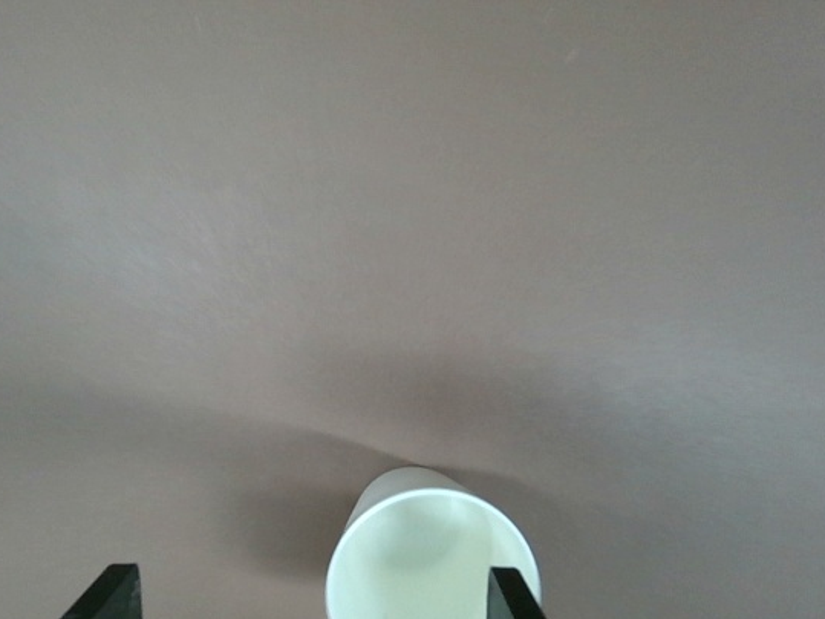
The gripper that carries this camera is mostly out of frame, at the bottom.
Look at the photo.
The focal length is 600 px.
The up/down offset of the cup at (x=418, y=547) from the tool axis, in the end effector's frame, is 3.4 centimetres down.
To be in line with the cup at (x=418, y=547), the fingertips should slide 4.3 centimetres to the right.
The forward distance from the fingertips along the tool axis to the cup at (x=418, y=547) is 12.4 centimetres.
